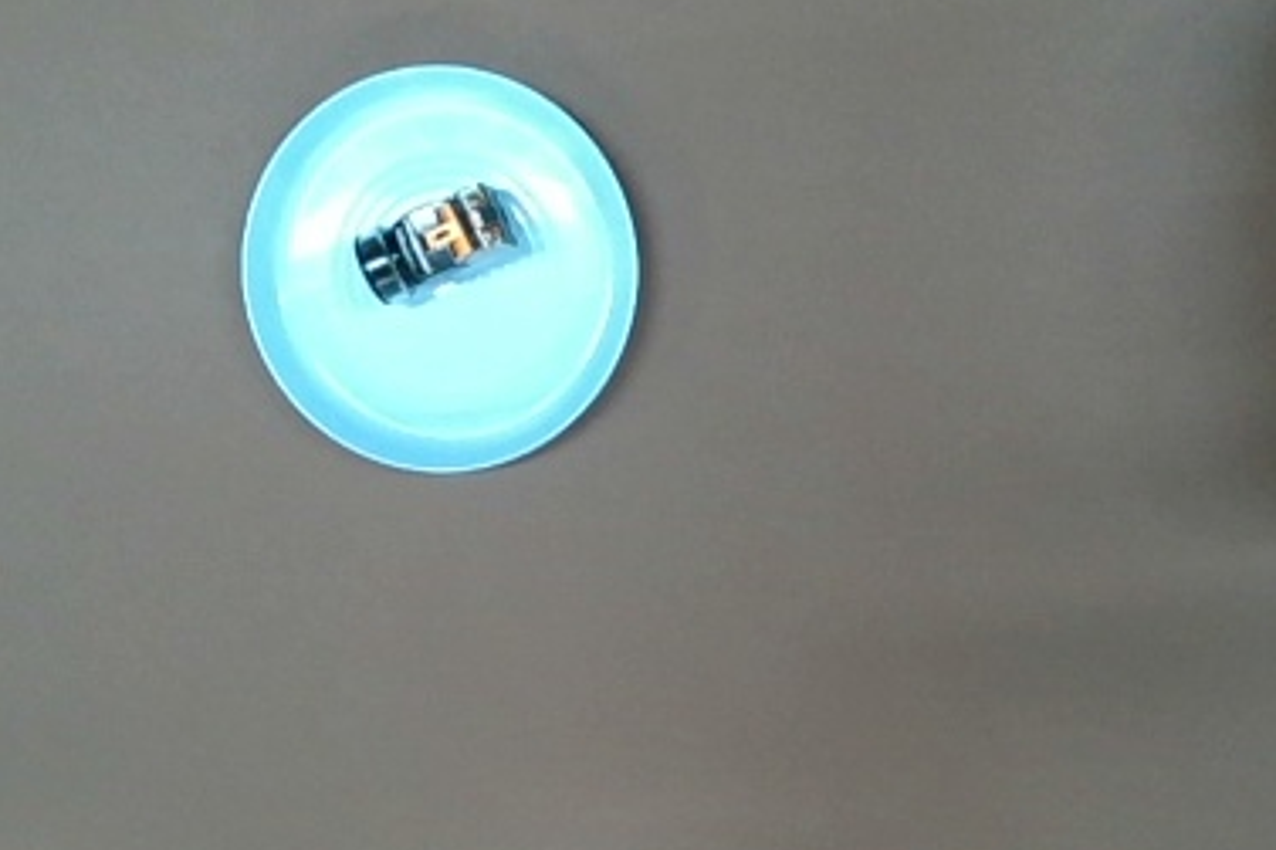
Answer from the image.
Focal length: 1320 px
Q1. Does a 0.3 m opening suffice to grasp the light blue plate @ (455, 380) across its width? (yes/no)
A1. Yes.

